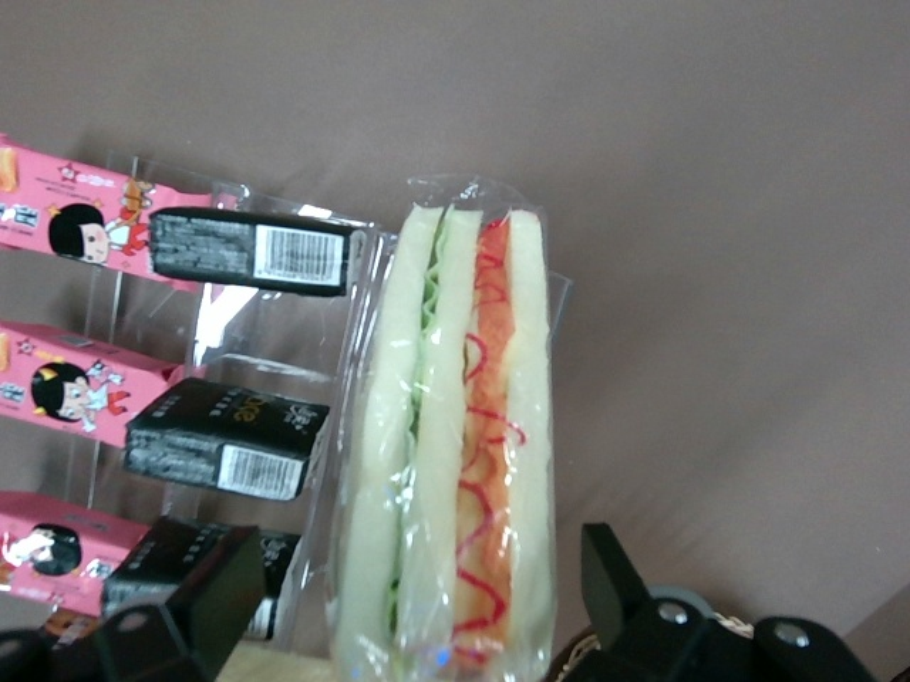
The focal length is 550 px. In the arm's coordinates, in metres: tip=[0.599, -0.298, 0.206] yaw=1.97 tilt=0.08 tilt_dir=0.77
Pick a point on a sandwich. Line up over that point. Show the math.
Sandwich: at (459, 442)
Going straight down, the gripper lands at: (426, 529)
Offset right in the image ≈ 0.010 m
Offset up in the image ≈ 0.027 m
Image right, in the arm's axes = (cos(yaw), sin(yaw)) = (cos(1.97), sin(1.97)) = (-0.389, 0.921)
Image up, in the arm's axes = (-sin(yaw), cos(yaw)) = (-0.921, -0.389)
Move = offset right × image right + offset up × image up = 0.010 × (-0.389, 0.921) + 0.027 × (-0.921, -0.389) = (-0.029, -0.001) m
Goal = tip + move = (0.599, -0.298) + (-0.029, -0.001) = (0.570, -0.299) m
Distance to move = √((-0.029)² + (-0.001)²) = 0.029 m
Lined up to begin with (within 0.02 m)? 0.029 ≥ 0.02, so no
